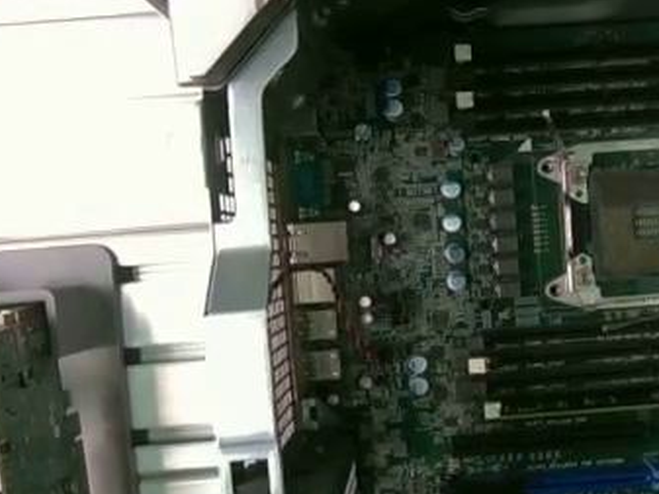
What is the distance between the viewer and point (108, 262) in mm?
380

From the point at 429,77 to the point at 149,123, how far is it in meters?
0.14

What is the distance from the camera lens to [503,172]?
0.34 meters

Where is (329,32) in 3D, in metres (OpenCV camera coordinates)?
(0.001, -0.086, 0.316)

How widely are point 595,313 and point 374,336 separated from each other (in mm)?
100

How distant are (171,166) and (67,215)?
55 mm

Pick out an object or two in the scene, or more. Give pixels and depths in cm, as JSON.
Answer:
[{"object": "gpu", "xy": [40, 479], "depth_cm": 32.5}]

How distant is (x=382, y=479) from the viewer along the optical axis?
13.75 inches

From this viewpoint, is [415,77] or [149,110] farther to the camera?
[149,110]

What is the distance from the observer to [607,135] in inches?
13.17

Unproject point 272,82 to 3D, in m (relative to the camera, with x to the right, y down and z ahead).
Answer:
(-0.016, -0.047, 0.226)

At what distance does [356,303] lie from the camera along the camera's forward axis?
345 mm

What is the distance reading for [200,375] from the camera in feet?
1.24

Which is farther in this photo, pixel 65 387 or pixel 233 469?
pixel 65 387

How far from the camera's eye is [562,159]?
33.6cm

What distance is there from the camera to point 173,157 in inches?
14.91

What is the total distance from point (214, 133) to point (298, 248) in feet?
0.36

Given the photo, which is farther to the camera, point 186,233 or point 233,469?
point 186,233
